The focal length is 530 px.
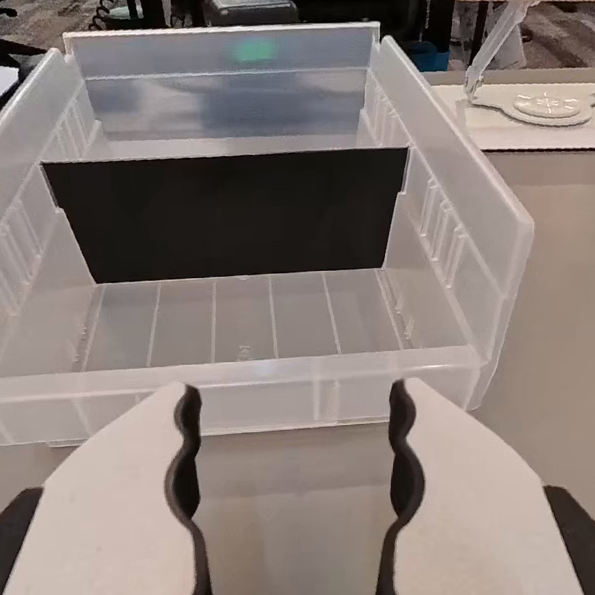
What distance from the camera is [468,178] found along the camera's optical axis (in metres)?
0.237

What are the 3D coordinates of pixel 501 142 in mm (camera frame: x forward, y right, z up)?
(511, 180, 125)

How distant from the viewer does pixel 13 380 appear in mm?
203

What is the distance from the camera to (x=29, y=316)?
9.88 inches

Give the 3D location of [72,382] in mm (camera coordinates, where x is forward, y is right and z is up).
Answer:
(202, -86, -35)

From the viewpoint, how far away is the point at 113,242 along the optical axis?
1.085ft

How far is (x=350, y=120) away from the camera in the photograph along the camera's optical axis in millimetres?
447

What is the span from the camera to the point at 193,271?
34.7cm

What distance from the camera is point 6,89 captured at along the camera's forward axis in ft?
2.017

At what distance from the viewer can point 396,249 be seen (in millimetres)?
331

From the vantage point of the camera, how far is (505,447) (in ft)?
0.316
